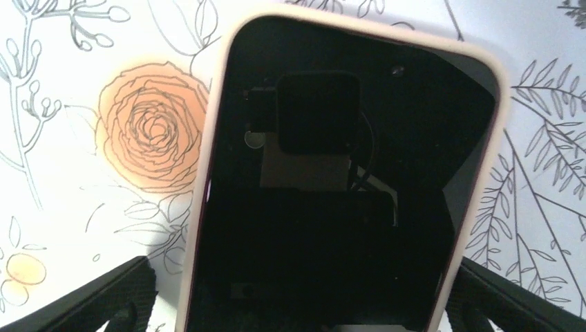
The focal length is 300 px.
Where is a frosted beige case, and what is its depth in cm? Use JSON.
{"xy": [314, 16], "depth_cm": 8.1}
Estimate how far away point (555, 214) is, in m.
0.09
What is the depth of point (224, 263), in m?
0.10
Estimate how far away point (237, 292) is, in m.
0.10
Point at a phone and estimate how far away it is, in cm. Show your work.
Pixel: (356, 115)
Opposite edges: (198, 162), (475, 210)
Size in pixels = √((475 - 198)² + (210 - 162)²) = 281 px
True size ≈ 8.7 cm
Distance = focal length × true size / size in pixels = 300 × 8.7 / 281 = 9.3 cm
